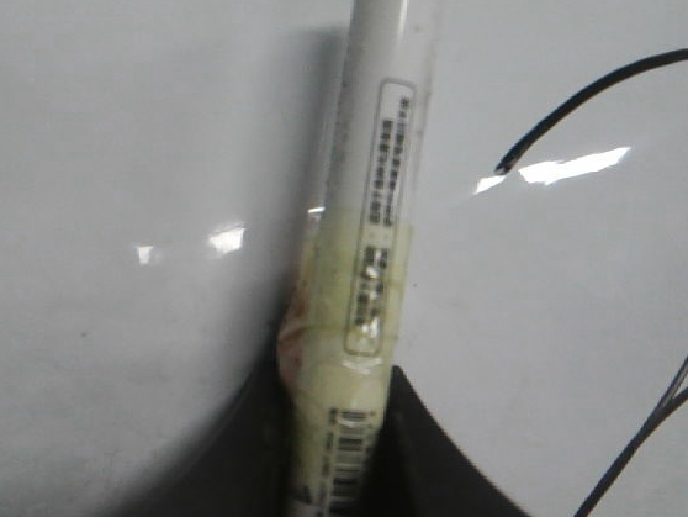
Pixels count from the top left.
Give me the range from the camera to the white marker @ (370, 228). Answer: 9.1 cm
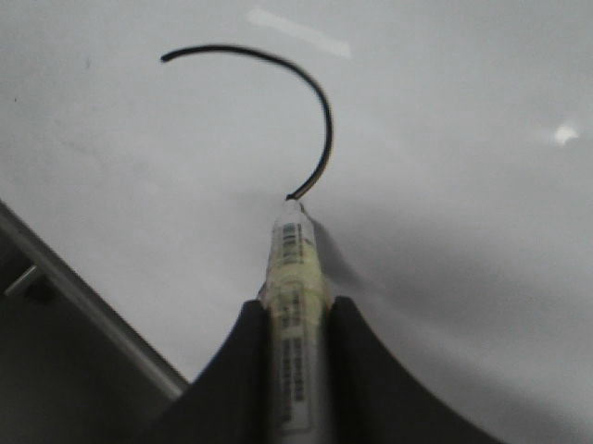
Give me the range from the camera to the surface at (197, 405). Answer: 7.1 cm
